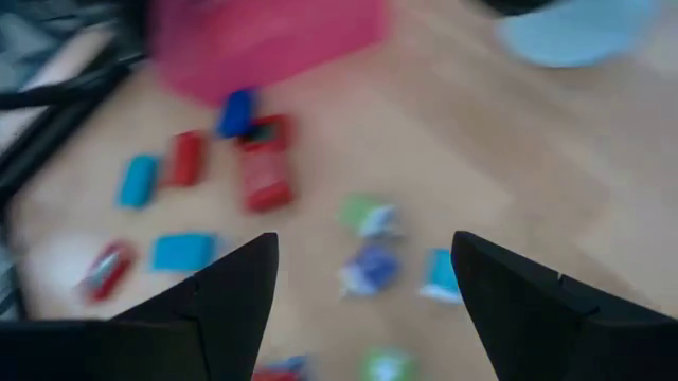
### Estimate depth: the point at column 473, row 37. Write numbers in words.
Twelve inches.

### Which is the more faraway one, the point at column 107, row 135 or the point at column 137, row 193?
The point at column 107, row 135.

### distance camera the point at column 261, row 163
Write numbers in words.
Thirteen inches.

